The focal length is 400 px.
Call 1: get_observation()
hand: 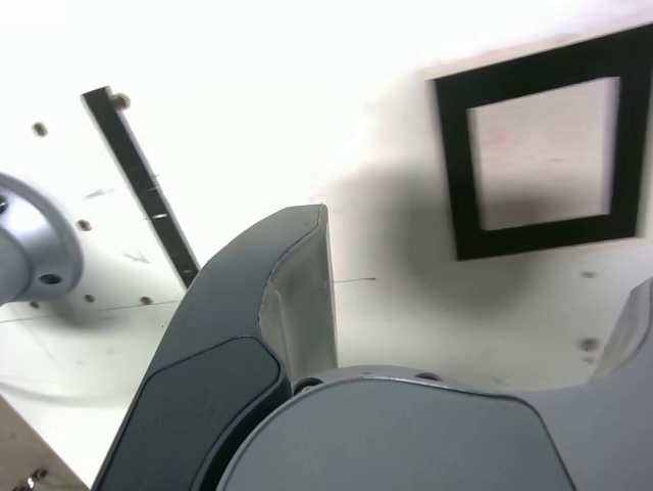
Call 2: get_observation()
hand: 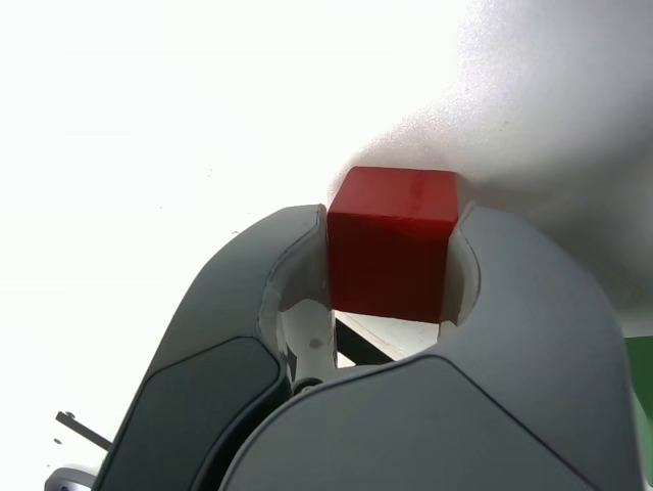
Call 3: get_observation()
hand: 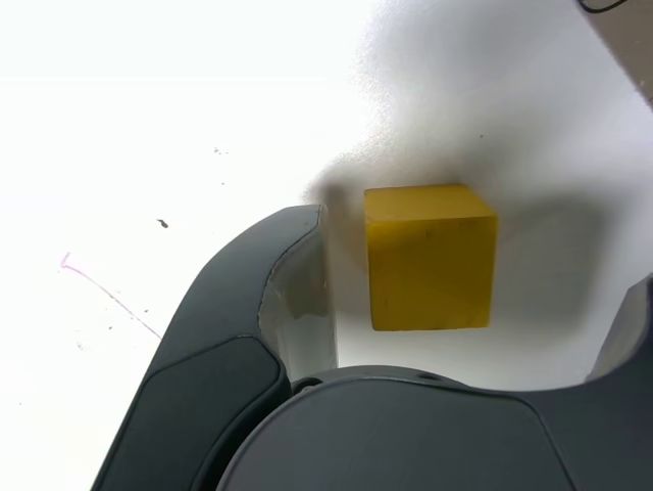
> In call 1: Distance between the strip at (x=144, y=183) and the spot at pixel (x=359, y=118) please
~142 mm
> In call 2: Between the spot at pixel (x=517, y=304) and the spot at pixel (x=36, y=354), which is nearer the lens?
The spot at pixel (x=517, y=304).
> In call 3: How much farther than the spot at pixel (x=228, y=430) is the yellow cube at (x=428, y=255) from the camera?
About 57 mm.
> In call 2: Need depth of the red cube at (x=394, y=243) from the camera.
116 mm, roughly.
